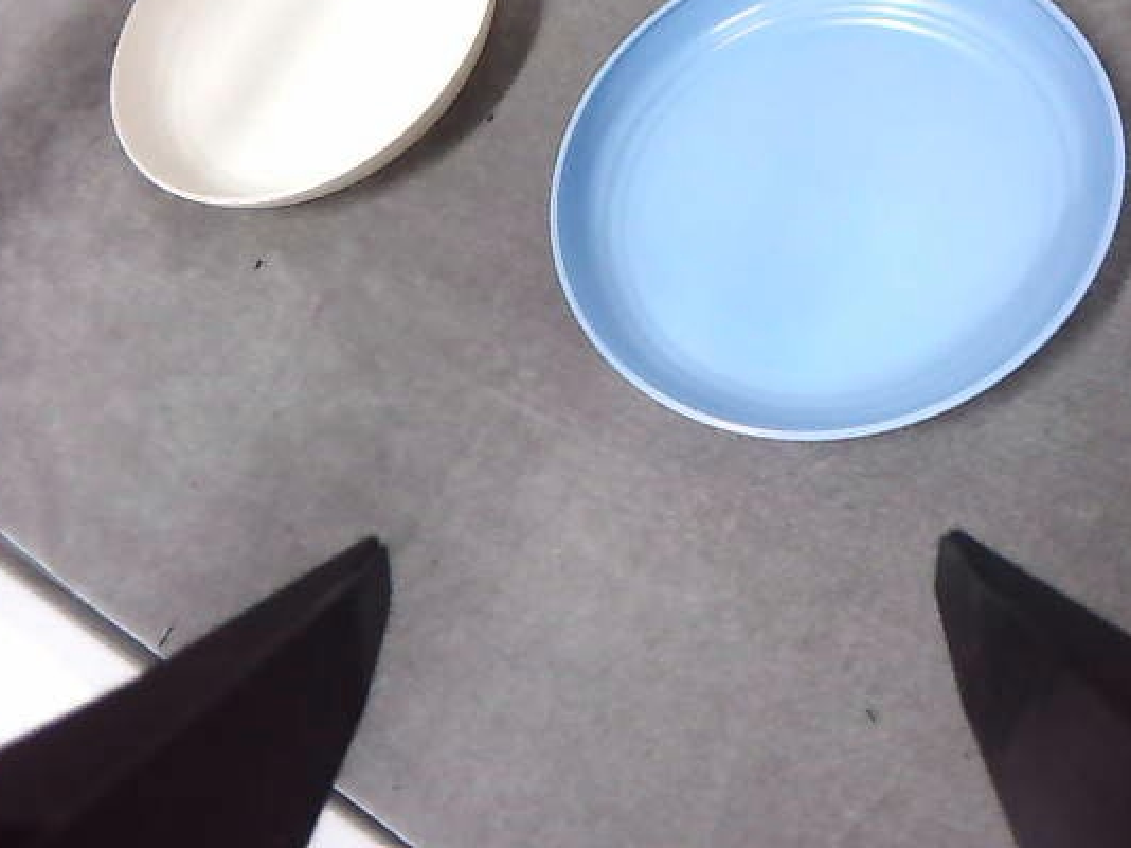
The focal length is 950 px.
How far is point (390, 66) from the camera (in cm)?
43.6
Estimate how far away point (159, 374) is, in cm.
41.9
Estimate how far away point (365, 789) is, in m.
0.329
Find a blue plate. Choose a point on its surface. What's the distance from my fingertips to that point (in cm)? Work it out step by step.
Where the fingertips would meet: at (670, 565), depth ~ 12.3 cm
Blue plate: at (839, 185), depth ~ 35.7 cm
Ahead = object depth - fingertip depth = 35.7 - 12.3 = 23.4 cm
Right of the fingertips ~ 6.5 cm
Down from the fingertips ~ -8.6 cm
Straight-line distance = sqrt(ahead**2 + right**2 + down**2) = sqrt(23.4**2 + 6.5**2 + (-8.6)**2) = 25.8 cm
